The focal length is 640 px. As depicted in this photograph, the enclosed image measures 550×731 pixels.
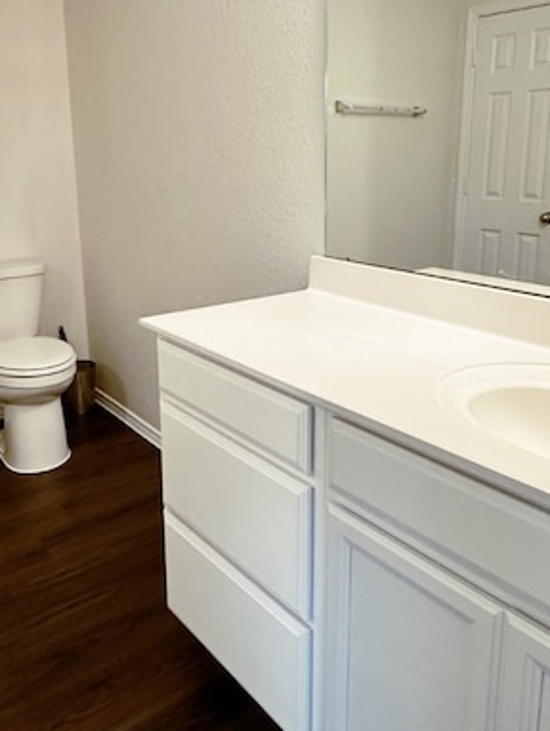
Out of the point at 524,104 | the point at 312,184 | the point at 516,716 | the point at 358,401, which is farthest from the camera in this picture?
the point at 312,184

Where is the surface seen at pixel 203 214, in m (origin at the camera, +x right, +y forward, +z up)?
(-0.24, 2.17, 0.53)

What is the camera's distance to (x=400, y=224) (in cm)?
158

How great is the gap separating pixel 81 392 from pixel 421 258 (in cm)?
210

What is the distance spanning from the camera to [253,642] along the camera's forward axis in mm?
1377

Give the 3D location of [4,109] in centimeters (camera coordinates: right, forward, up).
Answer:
(-119, 279, 115)

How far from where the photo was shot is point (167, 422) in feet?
5.02

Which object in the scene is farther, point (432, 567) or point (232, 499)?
point (232, 499)

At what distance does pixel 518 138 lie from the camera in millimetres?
1284

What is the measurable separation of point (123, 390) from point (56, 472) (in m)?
0.52

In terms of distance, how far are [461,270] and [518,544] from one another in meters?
0.80

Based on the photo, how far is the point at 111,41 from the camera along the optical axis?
2.48m

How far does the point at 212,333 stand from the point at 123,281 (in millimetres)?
1526

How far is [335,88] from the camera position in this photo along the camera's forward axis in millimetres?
1580

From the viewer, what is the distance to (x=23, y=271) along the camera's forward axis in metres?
2.77

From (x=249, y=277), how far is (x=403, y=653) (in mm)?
1268

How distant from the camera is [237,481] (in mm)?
1318

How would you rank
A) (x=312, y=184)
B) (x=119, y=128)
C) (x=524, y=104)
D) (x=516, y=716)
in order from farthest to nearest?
(x=119, y=128) → (x=312, y=184) → (x=524, y=104) → (x=516, y=716)

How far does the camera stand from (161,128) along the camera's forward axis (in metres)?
2.30

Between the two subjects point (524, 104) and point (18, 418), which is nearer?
point (524, 104)

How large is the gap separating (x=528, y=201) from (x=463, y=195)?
6.5 inches

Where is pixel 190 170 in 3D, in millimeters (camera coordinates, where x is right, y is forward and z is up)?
(-291, 2187, 694)

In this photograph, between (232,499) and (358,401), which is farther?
(232,499)
